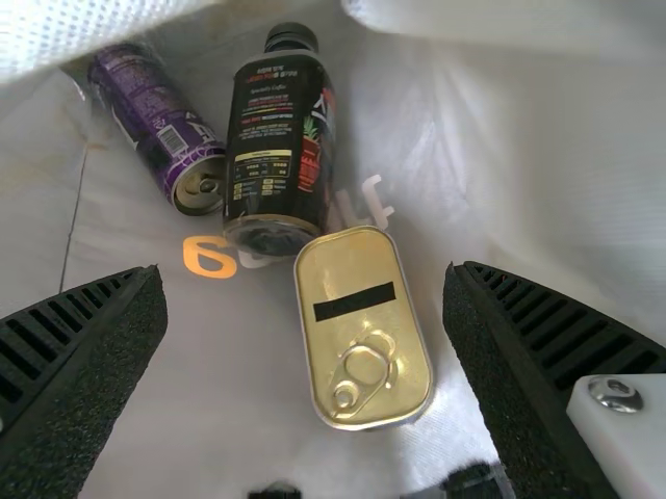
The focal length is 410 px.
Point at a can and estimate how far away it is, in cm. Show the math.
Location: (157, 119)
Edge pixels: (133, 146), (192, 107)
Span in the image = sqrt((192 - 133)^2 + (146 - 107)^2) = 71 px
Real span ≈ 5.5 cm
Depth = focal length * real span / span in the image = 410 * 5.5 / 71 = 31.8 cm
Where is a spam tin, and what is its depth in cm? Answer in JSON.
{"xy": [364, 333], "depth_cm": 20.6}
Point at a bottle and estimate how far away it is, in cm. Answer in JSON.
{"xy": [280, 147], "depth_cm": 24.3}
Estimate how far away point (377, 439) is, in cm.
22.7
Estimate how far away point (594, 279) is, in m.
0.233
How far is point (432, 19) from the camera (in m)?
0.331
